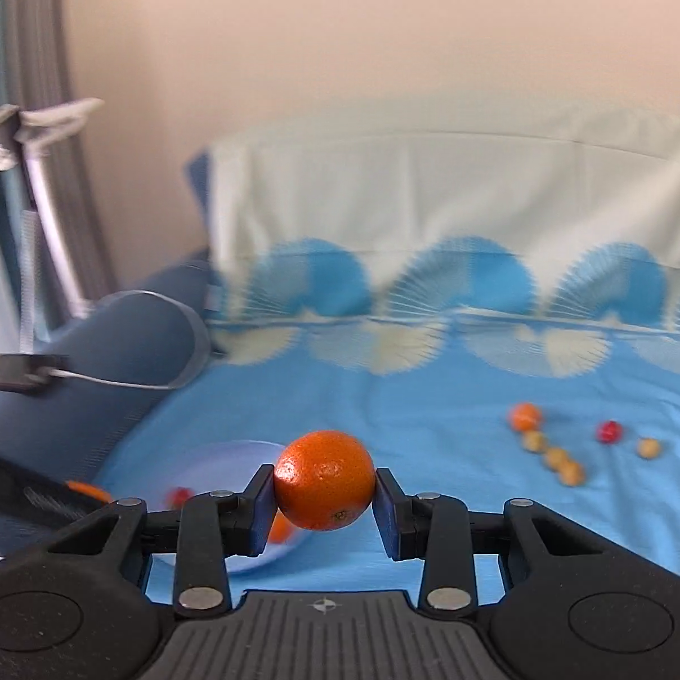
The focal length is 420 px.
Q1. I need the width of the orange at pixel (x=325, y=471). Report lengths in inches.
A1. 1.2 inches

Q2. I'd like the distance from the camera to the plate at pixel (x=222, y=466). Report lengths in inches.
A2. 19.3 inches

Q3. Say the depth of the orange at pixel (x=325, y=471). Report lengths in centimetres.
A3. 12.1 centimetres

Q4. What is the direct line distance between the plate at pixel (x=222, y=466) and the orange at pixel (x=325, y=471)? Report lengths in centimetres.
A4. 39.9 centimetres

